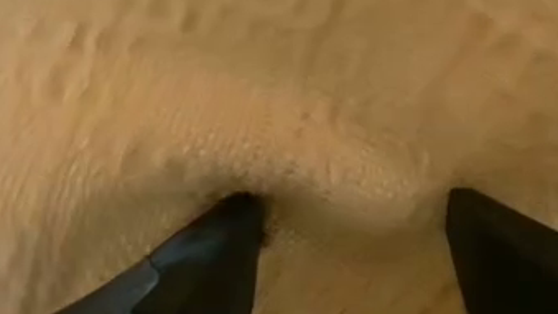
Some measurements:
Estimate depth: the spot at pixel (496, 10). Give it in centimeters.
~9.8 cm

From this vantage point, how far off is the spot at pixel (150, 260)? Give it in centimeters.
~7.5 cm

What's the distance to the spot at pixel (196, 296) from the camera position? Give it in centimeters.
~6.9 cm

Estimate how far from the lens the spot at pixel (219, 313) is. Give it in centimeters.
~8.2 cm

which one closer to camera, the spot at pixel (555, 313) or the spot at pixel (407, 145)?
the spot at pixel (555, 313)

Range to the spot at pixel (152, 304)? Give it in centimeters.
~6.3 cm

